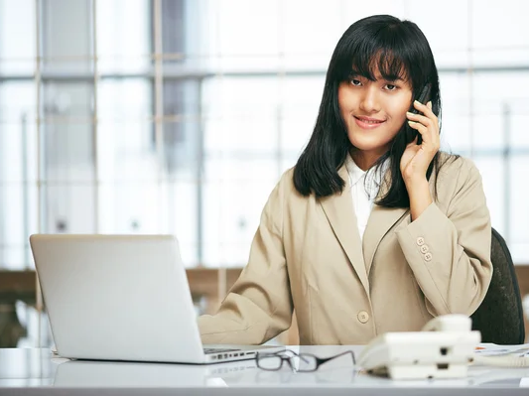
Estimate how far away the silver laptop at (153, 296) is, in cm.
203.8
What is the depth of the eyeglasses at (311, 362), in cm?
206.0
